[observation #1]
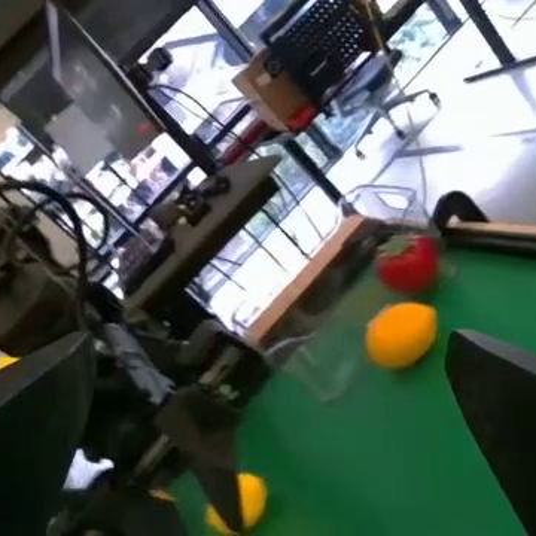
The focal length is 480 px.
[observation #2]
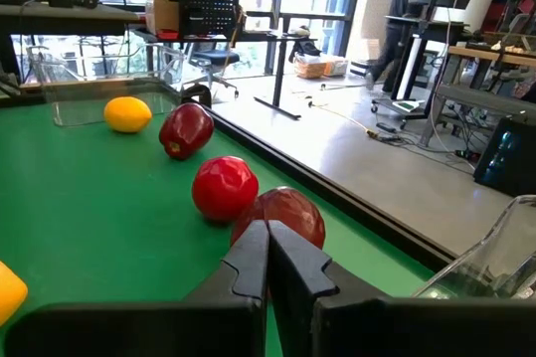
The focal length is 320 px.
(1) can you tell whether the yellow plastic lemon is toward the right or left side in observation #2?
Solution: Left.
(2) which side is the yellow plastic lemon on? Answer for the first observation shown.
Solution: Right.
